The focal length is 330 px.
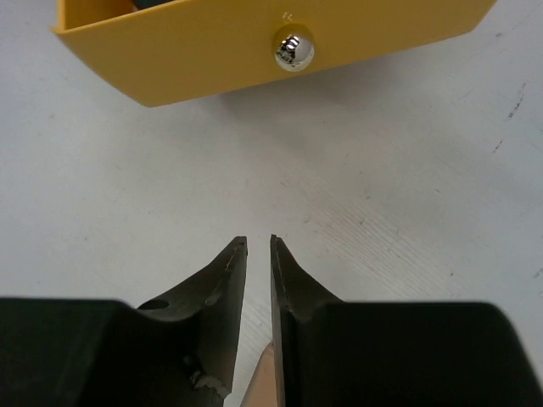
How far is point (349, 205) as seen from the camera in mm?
289

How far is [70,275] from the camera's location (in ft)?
1.069

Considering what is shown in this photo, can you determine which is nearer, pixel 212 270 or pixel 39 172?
pixel 212 270

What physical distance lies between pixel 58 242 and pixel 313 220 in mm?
258

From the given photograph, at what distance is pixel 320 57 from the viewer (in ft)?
0.615

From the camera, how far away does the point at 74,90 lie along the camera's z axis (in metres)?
0.357

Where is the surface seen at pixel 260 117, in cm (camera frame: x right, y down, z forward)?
(-1.0, -8.6, 31.5)

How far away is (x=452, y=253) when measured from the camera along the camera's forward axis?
26.9 cm

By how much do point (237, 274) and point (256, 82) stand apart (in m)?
0.131

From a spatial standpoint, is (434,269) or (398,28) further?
(434,269)

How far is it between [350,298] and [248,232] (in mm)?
105

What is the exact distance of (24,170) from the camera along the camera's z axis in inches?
13.93

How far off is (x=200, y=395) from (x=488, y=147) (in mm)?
299

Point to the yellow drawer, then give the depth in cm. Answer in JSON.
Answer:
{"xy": [170, 59], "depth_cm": 17.4}

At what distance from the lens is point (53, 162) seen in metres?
0.349

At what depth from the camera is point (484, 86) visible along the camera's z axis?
284mm

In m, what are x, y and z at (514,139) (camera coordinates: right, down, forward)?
(0.202, -0.058, 0.273)

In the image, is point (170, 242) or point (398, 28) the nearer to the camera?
point (398, 28)
